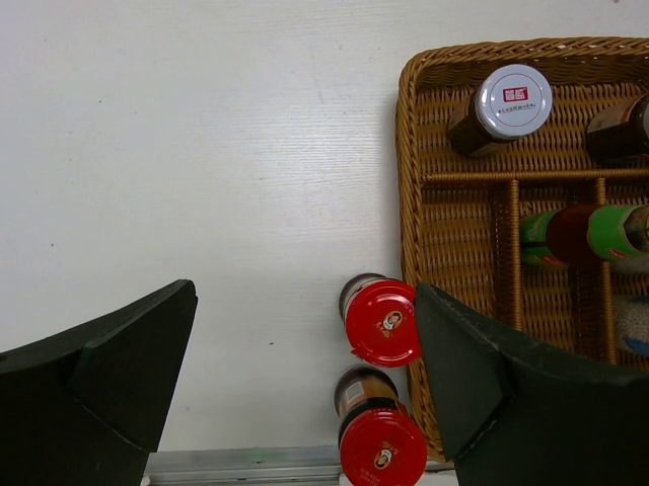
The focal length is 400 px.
| camera-to-table at (152, 152) distance (centimeters) | 44 |
| the table at (152, 152) to the spot at pixel (588, 63) dist (centimeters) | 46 |
| distance camera to the spot at pixel (611, 143) (centimeters) | 39 |
| the spot at pixel (490, 458)/the spot at pixel (142, 91) closer to camera | spot at pixel (490, 458) |
